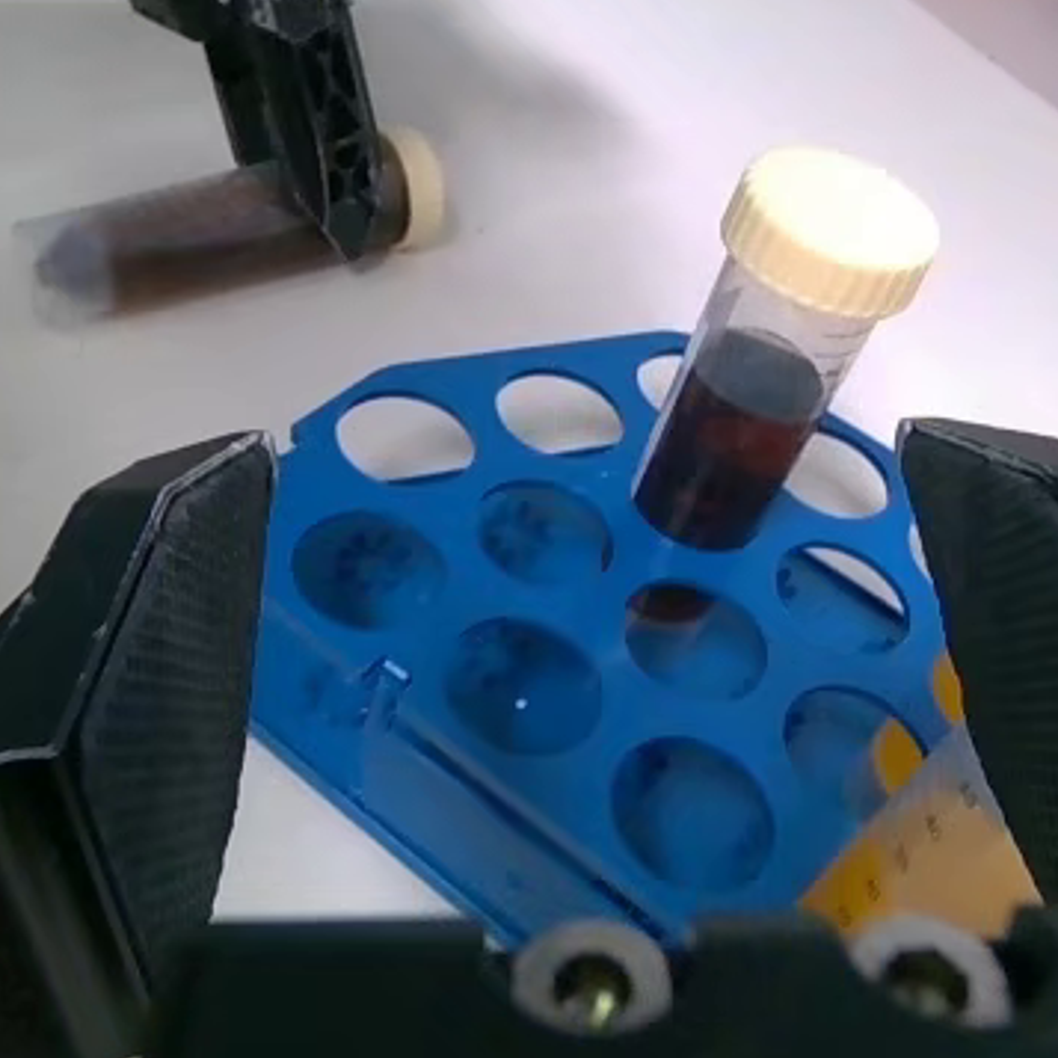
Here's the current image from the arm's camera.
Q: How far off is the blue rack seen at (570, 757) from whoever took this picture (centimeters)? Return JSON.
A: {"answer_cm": 19.5}
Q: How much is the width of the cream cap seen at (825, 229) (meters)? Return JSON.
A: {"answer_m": 0.032}
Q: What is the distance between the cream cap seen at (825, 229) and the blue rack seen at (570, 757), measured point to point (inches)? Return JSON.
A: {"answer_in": 3.7}
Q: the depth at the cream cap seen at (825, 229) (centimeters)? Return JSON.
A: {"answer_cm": 18.2}
